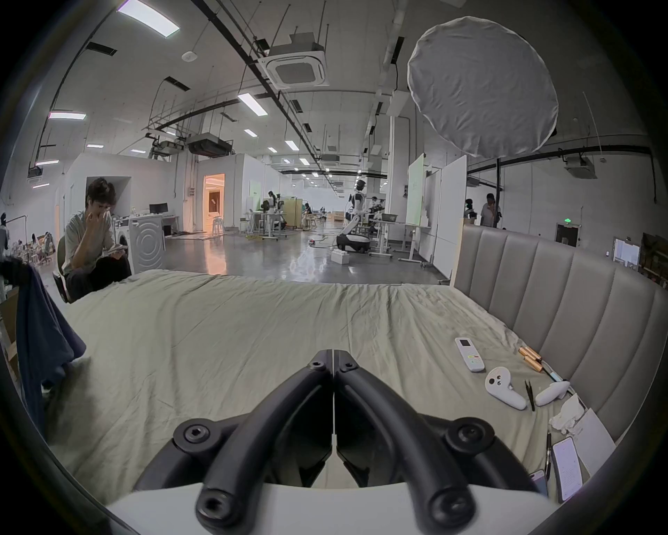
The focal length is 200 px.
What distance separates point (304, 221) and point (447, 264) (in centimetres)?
532.8

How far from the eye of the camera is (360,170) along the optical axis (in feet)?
22.188

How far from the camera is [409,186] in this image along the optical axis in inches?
160.59

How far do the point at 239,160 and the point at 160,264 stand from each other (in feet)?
18.310

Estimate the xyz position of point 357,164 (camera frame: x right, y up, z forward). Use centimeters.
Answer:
(90.4, 403.4, 700.4)

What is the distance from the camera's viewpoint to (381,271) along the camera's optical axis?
2991 millimetres

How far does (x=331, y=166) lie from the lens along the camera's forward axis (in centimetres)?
706.6

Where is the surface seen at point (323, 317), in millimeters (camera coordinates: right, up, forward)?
(-38, -167, 647)

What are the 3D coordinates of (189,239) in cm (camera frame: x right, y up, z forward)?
(-452.0, 88.6, 507.9)

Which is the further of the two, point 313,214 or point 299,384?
point 313,214

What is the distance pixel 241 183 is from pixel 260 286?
22.288ft

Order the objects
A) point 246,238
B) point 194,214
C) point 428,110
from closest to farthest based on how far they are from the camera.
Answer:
point 428,110 < point 246,238 < point 194,214

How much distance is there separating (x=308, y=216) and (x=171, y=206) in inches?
208.66

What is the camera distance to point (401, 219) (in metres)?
5.200

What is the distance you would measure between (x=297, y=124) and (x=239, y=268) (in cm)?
603.3

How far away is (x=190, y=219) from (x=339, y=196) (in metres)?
5.723

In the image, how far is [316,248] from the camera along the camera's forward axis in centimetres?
452.4

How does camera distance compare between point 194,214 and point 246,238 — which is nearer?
point 246,238

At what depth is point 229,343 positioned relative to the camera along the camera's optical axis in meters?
0.461

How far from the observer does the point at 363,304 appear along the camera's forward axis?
755 mm

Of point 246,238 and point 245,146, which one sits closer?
point 246,238

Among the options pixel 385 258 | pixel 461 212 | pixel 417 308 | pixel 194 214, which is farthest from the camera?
pixel 194 214

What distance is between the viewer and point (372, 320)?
637 mm
